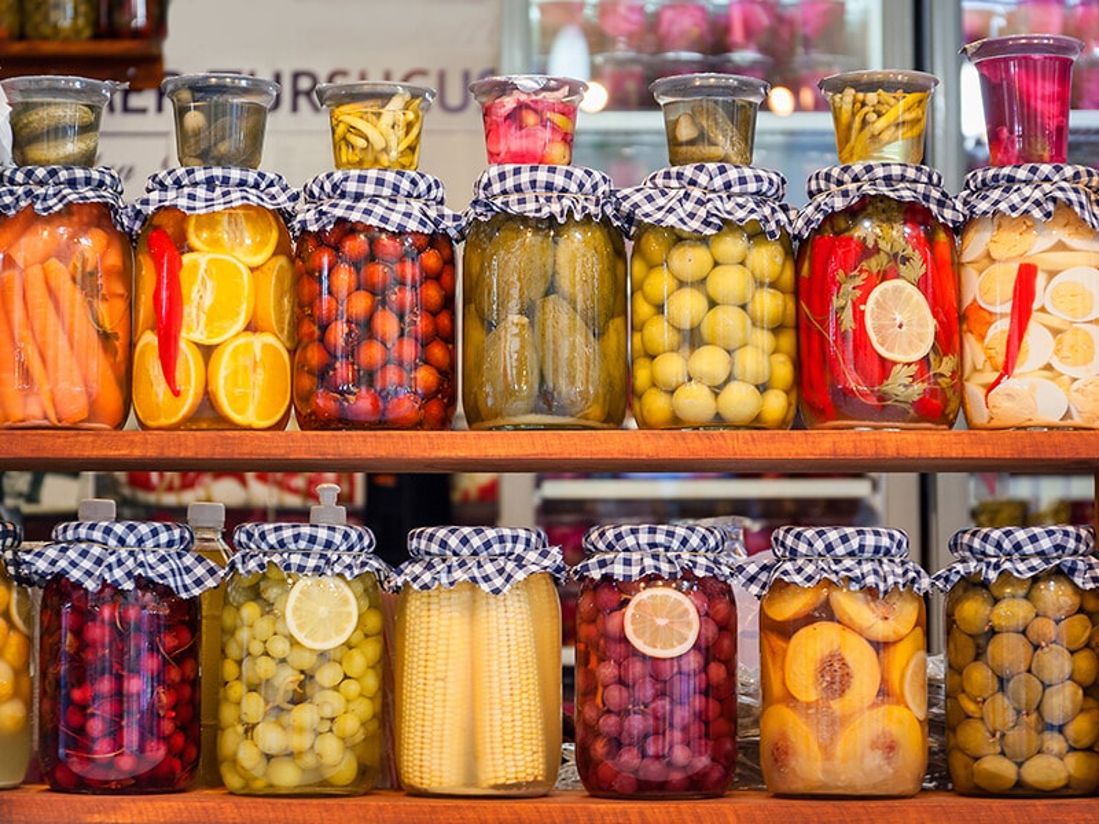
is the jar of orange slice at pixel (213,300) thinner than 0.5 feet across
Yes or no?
Yes

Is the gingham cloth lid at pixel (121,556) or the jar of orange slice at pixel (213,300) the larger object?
jar of orange slice

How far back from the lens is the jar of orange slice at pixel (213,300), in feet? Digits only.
5.9

